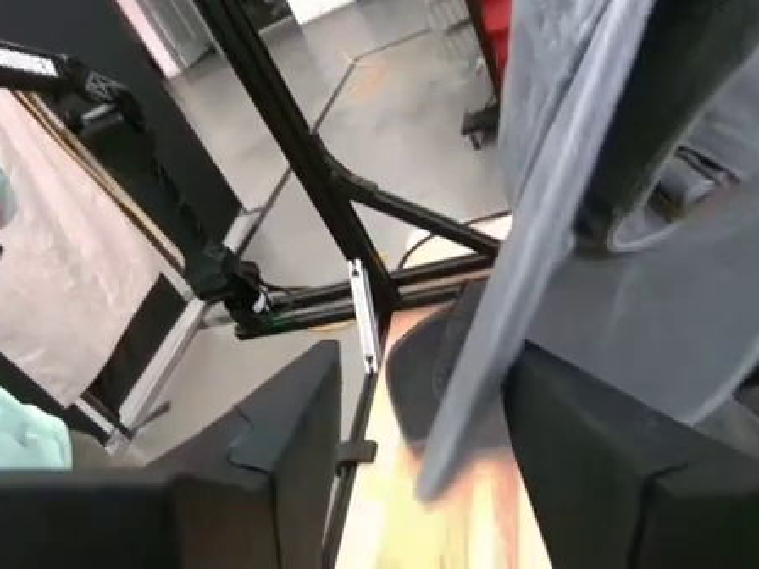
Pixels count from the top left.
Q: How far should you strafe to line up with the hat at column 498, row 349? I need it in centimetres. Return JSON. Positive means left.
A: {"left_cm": -1.3}
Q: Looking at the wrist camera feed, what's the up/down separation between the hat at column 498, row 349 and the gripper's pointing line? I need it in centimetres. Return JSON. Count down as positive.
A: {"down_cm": -0.9}
